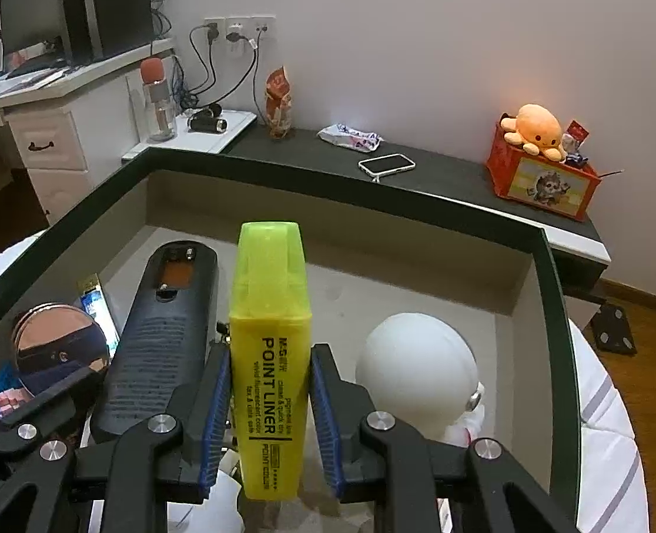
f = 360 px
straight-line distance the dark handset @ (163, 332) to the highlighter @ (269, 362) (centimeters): 7.8
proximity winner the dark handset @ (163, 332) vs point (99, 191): dark handset @ (163, 332)
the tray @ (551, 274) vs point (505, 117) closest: tray @ (551, 274)
